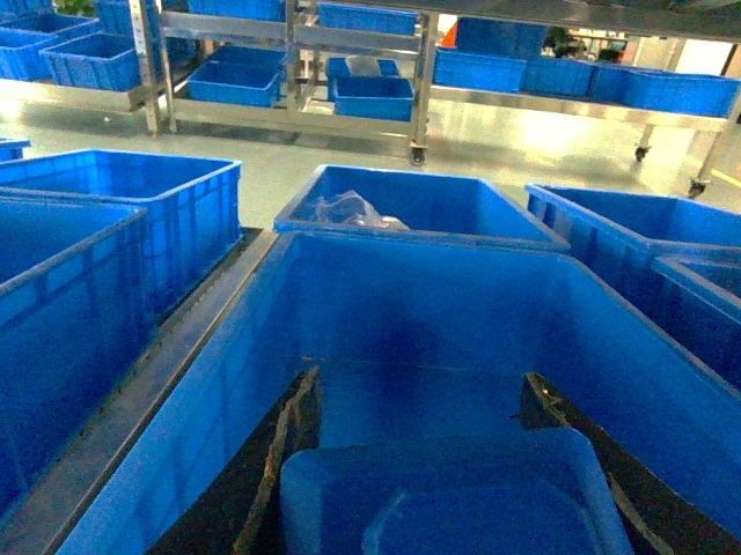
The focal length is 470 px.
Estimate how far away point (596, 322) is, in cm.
43.1
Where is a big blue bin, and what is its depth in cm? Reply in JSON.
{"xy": [526, 491], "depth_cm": 6.3}
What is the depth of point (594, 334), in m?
0.431
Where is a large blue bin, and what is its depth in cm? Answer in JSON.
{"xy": [444, 207], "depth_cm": 97.8}
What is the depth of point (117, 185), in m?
0.964
